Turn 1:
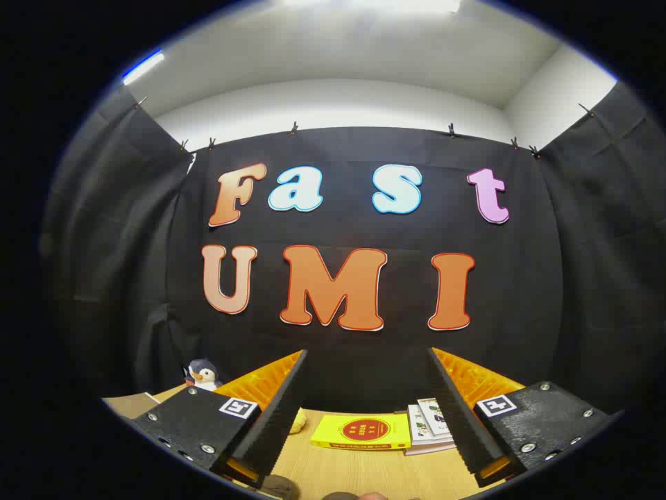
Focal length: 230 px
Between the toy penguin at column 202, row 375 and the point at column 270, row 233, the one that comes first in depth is the toy penguin at column 202, row 375.
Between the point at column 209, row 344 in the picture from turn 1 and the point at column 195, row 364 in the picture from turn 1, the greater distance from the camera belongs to the point at column 209, row 344 in the picture from turn 1.
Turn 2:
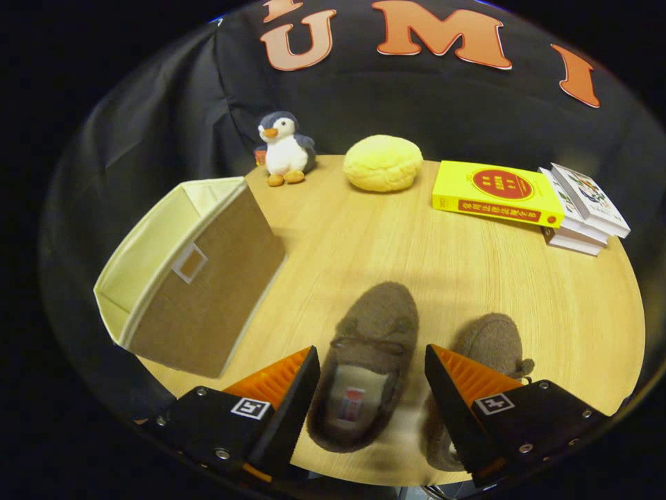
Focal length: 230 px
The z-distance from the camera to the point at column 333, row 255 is 37.7cm.
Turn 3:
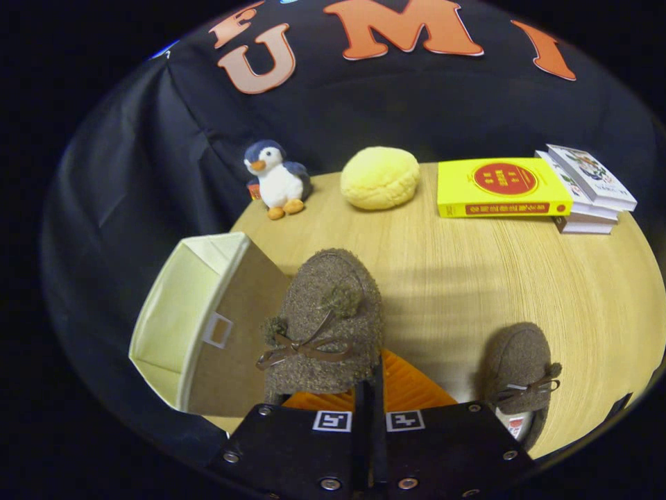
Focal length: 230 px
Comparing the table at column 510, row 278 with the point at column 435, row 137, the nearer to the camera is the table at column 510, row 278.
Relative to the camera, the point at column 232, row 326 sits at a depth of 23.1cm.
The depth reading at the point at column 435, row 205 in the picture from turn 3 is 40.6cm.
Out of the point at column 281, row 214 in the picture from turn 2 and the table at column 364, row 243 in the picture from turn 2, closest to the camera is the table at column 364, row 243 in the picture from turn 2.
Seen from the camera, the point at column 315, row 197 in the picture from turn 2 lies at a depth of 50.2cm.
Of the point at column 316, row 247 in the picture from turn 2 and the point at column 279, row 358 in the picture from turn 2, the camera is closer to the point at column 279, row 358 in the picture from turn 2.
